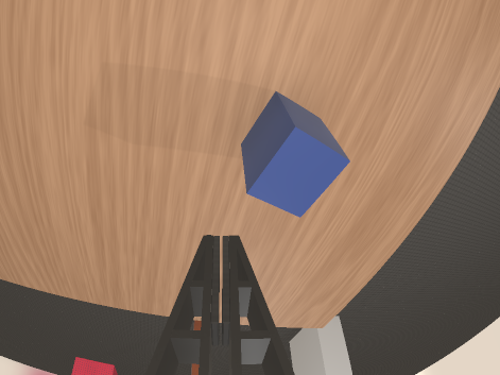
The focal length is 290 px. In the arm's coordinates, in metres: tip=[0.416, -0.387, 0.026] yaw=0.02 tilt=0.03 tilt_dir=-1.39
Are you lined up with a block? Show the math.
Block: at (290, 156)
Where the gripper would land: (221, 131)
Error right in the image ≈ 0.035 m
Error up in the image ≈ 0.014 m (measured in the arm's xy plane; from this camera angle, the point appears below the landing spot)
Image right, in the arm's axes = (cos(yaw), sin(yaw)) = (cos(0.02), sin(0.02)) = (1.000, 0.020)
Image up, in the arm's axes = (-sin(yaw), cos(yaw)) = (-0.020, 1.000)
Move = error right × image right + error up × image up = 0.035 × (1.000, 0.020) + 0.014 × (-0.020, 1.000) = (0.035, 0.015) m
Goal = tip + move = (0.416, -0.387) + (0.035, 0.015) = (0.451, -0.372) m
Distance to move = √(0.035² + 0.015²) = 0.038 m
Lined up (within 0.02 m)? 0.038 ≥ 0.02, so no
